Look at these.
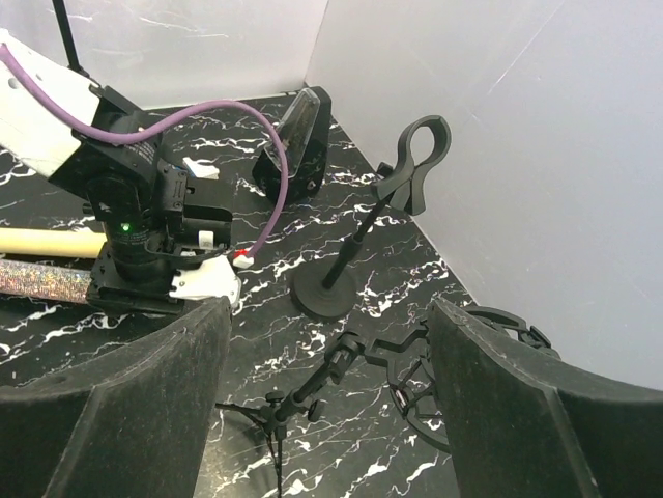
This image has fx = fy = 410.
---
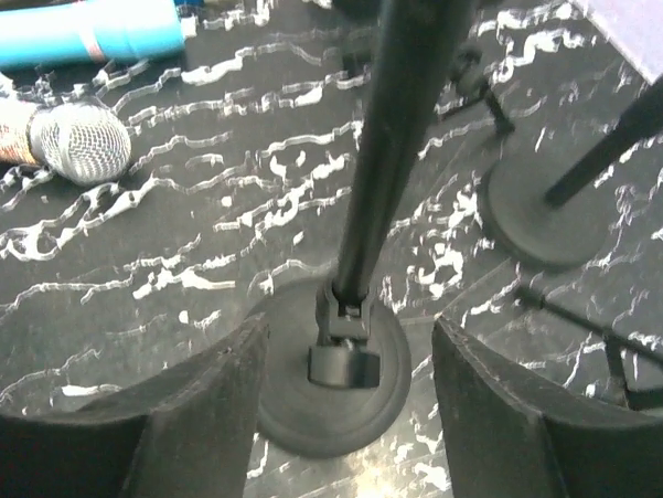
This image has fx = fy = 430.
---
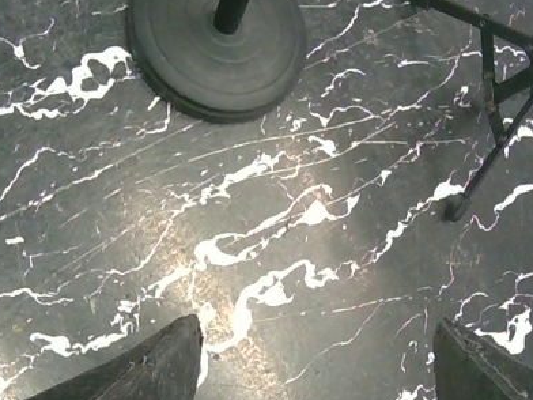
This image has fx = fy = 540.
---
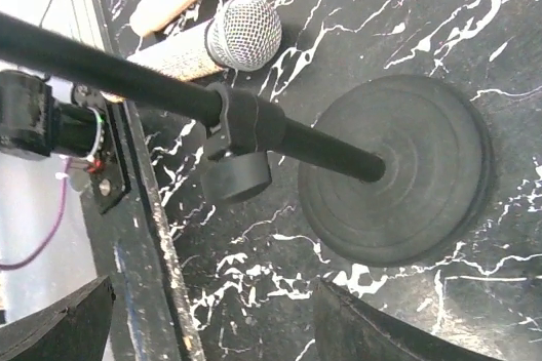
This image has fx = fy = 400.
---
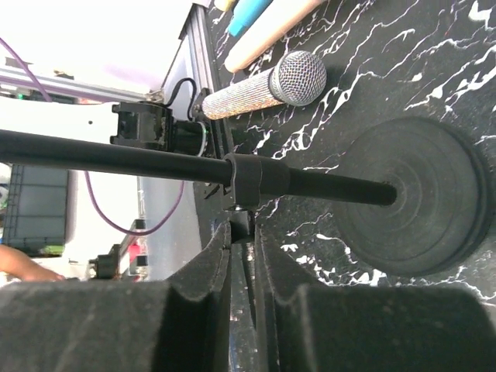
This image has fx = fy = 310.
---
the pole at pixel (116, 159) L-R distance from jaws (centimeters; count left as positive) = 5
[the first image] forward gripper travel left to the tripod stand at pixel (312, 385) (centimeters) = 6
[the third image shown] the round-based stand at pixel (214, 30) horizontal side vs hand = left
